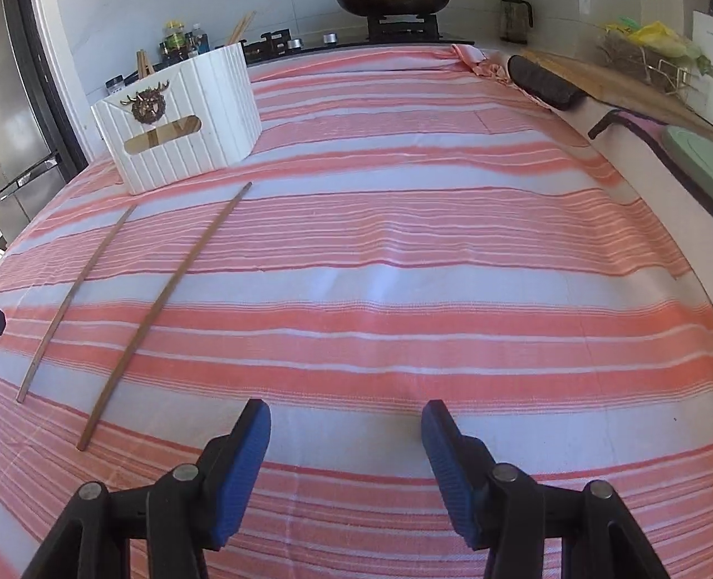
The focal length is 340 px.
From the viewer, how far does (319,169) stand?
27.4 cm

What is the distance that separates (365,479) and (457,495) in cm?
4.3

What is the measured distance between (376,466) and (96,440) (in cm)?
13.7

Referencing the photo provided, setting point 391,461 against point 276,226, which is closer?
point 391,461

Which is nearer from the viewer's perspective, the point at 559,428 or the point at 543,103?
the point at 559,428

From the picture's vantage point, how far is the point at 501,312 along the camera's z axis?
0.150 meters

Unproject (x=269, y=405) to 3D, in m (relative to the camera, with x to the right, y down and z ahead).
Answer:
(-0.036, 0.048, 0.131)

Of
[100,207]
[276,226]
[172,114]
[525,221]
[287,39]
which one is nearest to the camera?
[525,221]

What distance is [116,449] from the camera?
0.386 ft

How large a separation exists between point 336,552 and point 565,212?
0.762 ft

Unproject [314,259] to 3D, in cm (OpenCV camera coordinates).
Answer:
(-2.3, -1.7, 19.2)

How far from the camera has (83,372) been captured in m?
0.150

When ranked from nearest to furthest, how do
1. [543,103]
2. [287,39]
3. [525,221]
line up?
1. [525,221]
2. [543,103]
3. [287,39]

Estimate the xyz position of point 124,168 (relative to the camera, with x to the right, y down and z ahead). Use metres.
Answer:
(-0.251, -0.139, 0.295)

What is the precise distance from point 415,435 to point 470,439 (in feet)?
0.107

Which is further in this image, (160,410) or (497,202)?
(497,202)

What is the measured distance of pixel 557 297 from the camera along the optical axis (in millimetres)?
152

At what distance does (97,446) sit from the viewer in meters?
0.118

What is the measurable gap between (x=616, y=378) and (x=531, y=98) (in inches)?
17.34

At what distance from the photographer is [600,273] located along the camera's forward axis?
0.519 ft

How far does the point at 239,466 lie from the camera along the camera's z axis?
79 mm

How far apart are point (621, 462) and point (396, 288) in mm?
133

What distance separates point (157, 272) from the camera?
0.205 m
